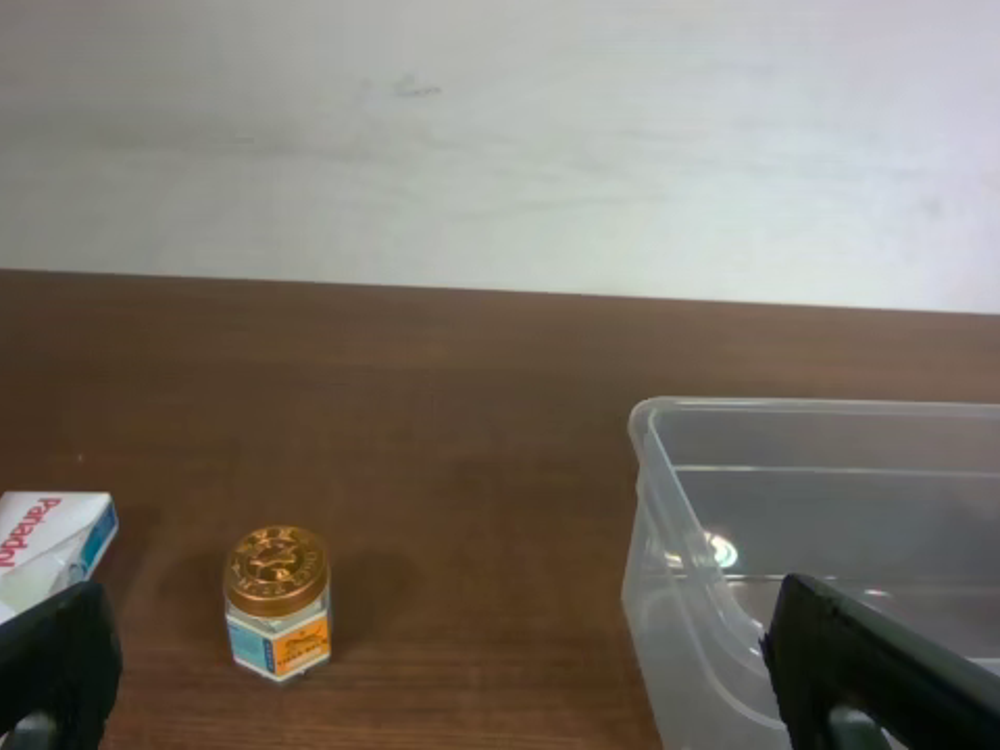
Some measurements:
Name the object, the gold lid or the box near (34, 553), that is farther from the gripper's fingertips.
The box
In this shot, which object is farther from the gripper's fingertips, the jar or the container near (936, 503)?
The container
